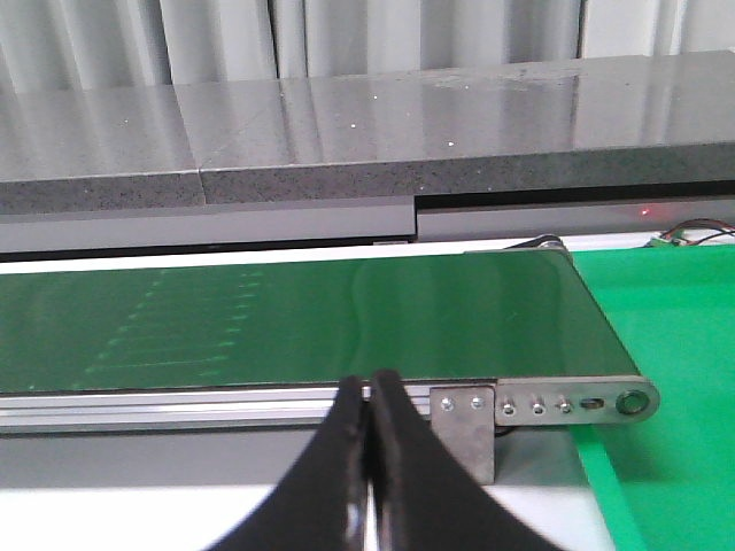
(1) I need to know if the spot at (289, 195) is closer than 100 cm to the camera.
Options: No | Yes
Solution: Yes
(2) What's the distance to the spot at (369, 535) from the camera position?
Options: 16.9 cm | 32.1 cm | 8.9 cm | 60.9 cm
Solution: 8.9 cm
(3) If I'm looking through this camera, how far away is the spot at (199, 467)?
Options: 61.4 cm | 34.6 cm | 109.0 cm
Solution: 34.6 cm
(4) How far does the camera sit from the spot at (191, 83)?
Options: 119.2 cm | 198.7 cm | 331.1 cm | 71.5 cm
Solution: 119.2 cm
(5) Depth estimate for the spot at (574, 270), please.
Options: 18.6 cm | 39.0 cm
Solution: 39.0 cm
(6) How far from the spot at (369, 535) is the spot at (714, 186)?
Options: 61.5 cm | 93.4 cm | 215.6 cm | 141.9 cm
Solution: 61.5 cm
